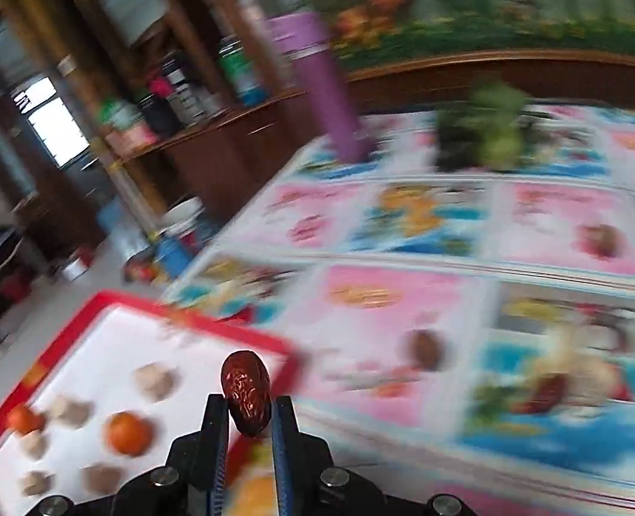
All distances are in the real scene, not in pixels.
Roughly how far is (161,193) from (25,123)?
6.876 ft

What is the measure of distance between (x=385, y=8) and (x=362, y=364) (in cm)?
123.5

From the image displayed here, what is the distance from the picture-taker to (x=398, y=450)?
17.5cm

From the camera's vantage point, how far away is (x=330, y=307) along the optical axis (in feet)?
0.94

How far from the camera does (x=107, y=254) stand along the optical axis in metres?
2.88

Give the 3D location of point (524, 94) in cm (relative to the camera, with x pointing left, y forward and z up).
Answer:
(-23.6, 33.3, 18.5)

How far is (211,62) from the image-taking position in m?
1.36

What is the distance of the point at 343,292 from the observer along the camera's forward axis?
0.29m

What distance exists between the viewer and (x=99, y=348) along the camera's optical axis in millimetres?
318

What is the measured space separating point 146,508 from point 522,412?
7.44 inches

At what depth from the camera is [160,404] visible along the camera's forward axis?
24.1cm

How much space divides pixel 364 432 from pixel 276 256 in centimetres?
21.7

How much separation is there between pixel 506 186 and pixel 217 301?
12.30 inches

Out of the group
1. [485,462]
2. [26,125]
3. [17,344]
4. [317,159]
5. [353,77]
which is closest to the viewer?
[485,462]

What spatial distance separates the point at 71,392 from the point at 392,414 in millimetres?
290

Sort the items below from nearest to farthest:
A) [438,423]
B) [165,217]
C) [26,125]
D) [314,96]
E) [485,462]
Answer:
[485,462] → [438,423] → [314,96] → [165,217] → [26,125]

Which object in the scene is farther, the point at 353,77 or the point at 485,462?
the point at 353,77

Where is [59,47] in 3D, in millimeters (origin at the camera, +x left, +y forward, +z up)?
(1313, 1415, 1247)

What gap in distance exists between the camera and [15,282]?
298.6cm

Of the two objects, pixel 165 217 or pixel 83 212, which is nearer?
pixel 165 217

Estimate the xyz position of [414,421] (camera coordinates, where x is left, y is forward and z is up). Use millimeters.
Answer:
(-58, 186, -88)

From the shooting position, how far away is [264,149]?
4.853 ft

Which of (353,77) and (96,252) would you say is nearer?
(353,77)
